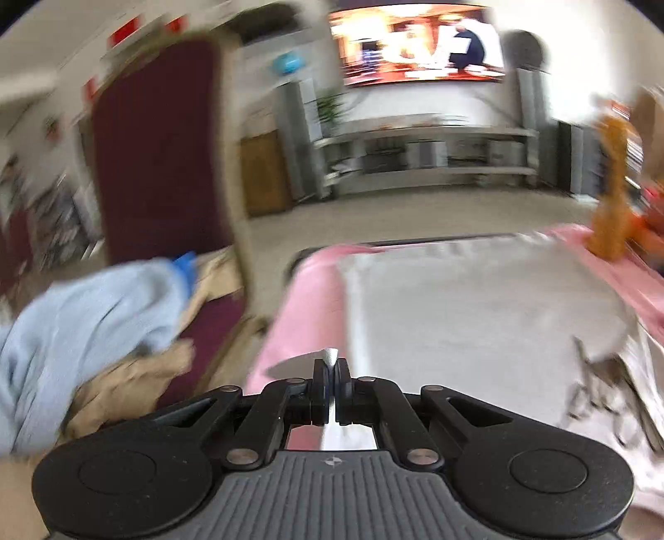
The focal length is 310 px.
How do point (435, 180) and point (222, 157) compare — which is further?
point (435, 180)

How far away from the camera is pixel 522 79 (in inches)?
61.61

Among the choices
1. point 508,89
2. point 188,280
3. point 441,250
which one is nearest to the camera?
point 188,280

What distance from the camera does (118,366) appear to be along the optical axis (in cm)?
22.8

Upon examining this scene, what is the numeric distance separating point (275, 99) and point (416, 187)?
126.8 cm

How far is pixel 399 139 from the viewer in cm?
202.9

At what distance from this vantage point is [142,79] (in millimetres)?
388

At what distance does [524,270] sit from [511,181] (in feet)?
6.784

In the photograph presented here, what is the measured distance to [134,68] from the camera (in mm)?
380

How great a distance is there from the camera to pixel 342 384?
0.347 ft

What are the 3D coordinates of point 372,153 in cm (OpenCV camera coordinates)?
(27.4, -102.3, 210.9)

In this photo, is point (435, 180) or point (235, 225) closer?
point (235, 225)

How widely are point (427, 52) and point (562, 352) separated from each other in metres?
2.293

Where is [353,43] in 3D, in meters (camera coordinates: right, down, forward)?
(0.133, -1.809, 1.715)

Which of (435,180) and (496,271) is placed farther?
(435,180)

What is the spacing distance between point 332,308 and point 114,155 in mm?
509

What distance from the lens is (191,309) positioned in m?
0.354

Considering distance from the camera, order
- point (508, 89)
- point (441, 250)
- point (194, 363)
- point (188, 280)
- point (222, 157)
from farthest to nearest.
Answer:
point (508, 89), point (441, 250), point (222, 157), point (188, 280), point (194, 363)

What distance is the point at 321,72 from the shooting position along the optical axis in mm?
1888

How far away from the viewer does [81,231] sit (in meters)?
2.759

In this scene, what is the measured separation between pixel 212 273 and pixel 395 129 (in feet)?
6.443

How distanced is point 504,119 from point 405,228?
1.299 meters

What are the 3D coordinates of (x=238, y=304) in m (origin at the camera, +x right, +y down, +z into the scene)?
(-0.143, 0.017, 0.446)
